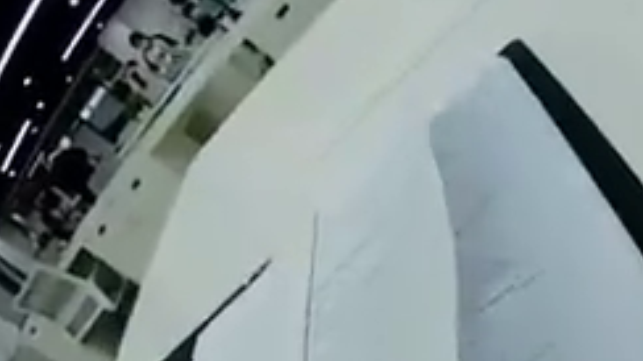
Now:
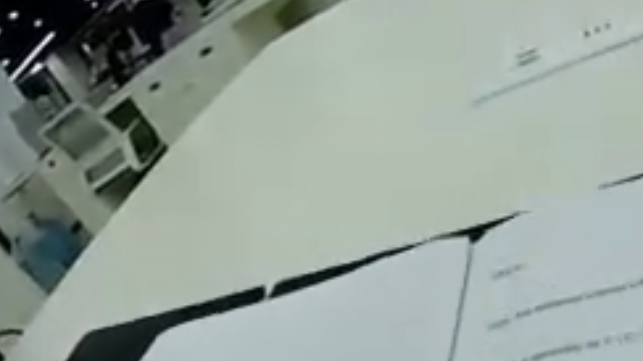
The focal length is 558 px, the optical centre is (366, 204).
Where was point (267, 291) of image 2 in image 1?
[246, 289]
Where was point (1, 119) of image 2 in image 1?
out of view
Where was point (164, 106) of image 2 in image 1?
[117, 245]
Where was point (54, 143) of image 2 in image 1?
[29, 310]
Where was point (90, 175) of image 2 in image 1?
[72, 328]
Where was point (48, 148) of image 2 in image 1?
[25, 317]
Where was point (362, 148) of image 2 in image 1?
[272, 206]
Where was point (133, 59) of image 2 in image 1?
[67, 213]
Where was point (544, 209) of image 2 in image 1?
[341, 197]
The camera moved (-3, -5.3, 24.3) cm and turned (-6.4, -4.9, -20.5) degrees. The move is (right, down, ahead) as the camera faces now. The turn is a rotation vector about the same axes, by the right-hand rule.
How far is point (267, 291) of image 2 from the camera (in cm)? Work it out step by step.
In image 1: (246, 289)
Lens distortion: small
With the camera's turn undone = (246, 289) rotated by (6.4, 4.9, 20.5) degrees = (284, 189)
Disparity in y = 189 - 291 = -102 px
Pixels from centre = 189 - 204 = -15 px
Depth = (focal length × move down - pixels from centre × move ahead) / disparity = (558 × (-5.3) - (-15) × 24.3) / (-102) = (-2957.4 - (-364.5)) / (-102) = -2592.9 / (-102) = 25.4 cm
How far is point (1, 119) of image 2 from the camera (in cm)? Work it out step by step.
In image 1: out of view, so can't triangulate
Estimated depth ≈ 390.0 cm
